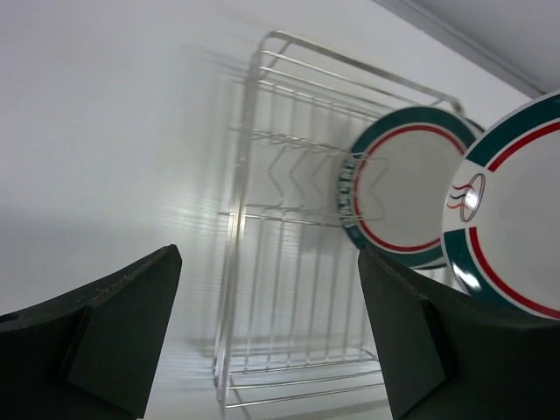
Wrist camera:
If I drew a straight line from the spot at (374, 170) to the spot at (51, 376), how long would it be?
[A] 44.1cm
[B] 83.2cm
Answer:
A
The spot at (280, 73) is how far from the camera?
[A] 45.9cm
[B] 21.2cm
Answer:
A
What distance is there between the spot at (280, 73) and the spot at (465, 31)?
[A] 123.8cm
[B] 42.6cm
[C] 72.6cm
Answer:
B
